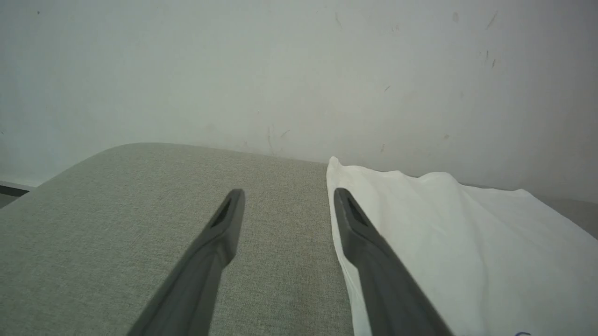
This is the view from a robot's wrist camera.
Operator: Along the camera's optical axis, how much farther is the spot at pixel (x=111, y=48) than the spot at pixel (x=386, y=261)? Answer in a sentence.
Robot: The additional distance from the camera to the spot at pixel (x=111, y=48), beyond the spot at pixel (x=386, y=261), is 0.419 m.
